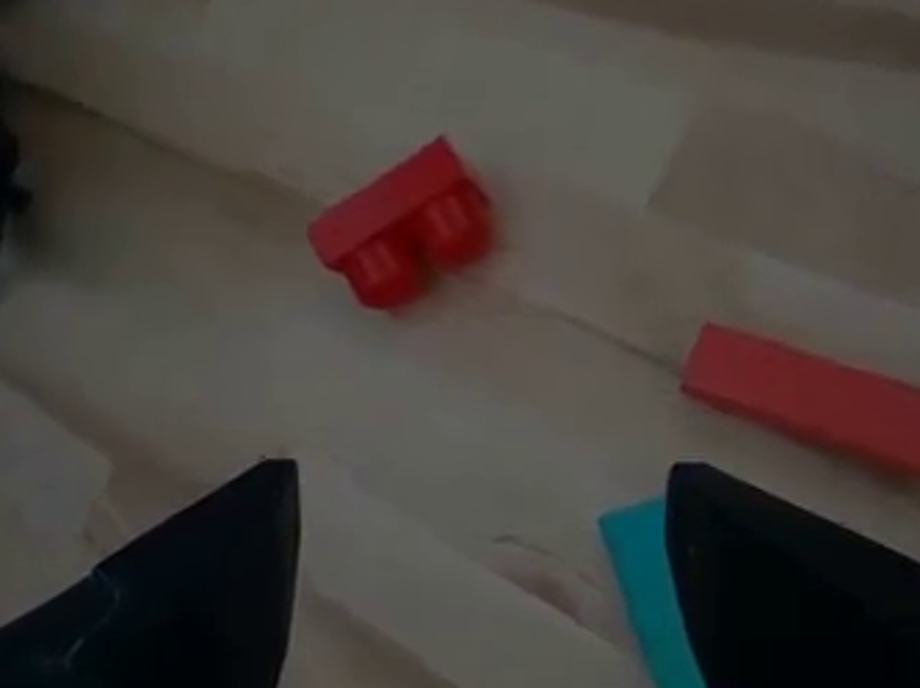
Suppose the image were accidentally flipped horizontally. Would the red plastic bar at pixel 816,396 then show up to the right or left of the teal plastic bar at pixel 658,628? left
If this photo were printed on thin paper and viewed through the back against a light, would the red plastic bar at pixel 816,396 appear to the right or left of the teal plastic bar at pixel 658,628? left
